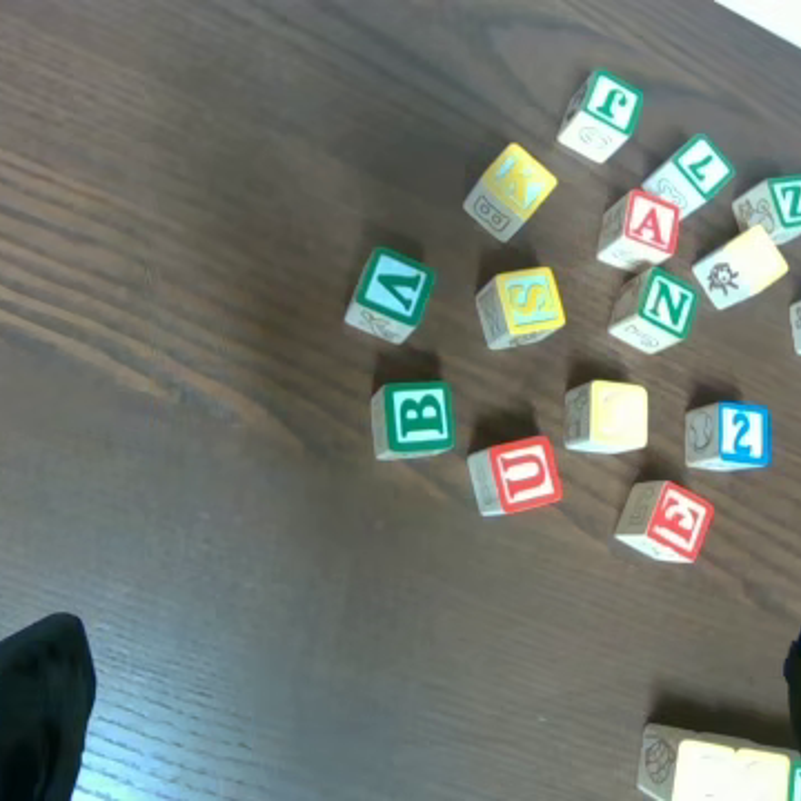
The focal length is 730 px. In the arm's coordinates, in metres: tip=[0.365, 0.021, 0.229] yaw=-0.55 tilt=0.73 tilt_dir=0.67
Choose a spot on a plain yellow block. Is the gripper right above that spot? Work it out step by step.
Plain yellow block: pixel (606, 417)
Where the gripper would land: (274, 588)
Offset right in the image ≈ 0.146 m
Offset up in the image ≈ 0.080 m
Image right, in the arm's axes = (cos(yaw), sin(yaw)) = (cos(-0.55), sin(-0.55)) = (0.853, -0.523)
Image up, in the arm's axes = (-sin(yaw), cos(yaw)) = (0.523, 0.853)
Move = offset right × image right + offset up × image up = 0.146 × (0.853, -0.523) + 0.080 × (0.523, 0.853) = (0.166, -0.008) m
Goal = tip + move = (0.365, 0.021) + (0.166, -0.008) = (0.531, 0.013) m
Length of the move = √(0.166² + (-0.008)²) = 0.166 m
Lined up (within 0.02 m)? 0.166 ≥ 0.02, so no
